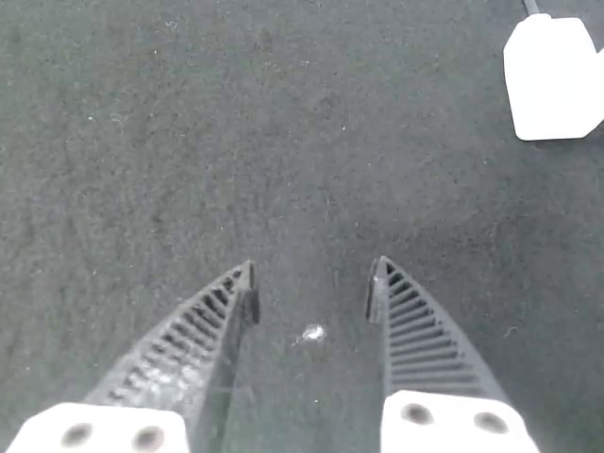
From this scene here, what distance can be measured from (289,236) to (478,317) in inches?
3.12

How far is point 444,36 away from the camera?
201mm

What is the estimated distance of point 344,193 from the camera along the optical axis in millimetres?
183

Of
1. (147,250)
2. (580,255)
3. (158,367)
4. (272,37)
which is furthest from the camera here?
(272,37)

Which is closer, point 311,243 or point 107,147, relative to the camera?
point 311,243

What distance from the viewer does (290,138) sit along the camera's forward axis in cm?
19.4

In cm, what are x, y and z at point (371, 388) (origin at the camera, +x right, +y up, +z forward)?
(2.7, -6.2, 15.7)

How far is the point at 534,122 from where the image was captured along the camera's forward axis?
17.5 centimetres

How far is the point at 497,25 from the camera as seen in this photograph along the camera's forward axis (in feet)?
0.66

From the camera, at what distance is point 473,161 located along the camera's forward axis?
0.591 feet

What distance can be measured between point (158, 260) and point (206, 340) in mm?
95

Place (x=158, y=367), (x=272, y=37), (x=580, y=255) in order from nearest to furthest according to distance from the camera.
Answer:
(x=158, y=367) < (x=580, y=255) < (x=272, y=37)

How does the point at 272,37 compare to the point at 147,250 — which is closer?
the point at 147,250

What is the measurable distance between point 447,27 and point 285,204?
0.374ft

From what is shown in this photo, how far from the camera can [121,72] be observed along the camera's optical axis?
0.22 meters

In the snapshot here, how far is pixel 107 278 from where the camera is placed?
18.4cm

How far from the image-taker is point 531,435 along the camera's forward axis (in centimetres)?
14.6

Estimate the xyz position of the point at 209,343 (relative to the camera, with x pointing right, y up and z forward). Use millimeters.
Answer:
(-20, -28, 97)

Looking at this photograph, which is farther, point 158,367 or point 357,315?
point 357,315

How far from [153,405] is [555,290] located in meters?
0.15

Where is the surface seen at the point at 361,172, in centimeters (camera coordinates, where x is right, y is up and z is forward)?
(2.8, 2.1, 18.5)

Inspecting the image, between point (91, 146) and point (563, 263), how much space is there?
0.21 metres

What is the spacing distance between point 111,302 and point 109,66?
121 millimetres
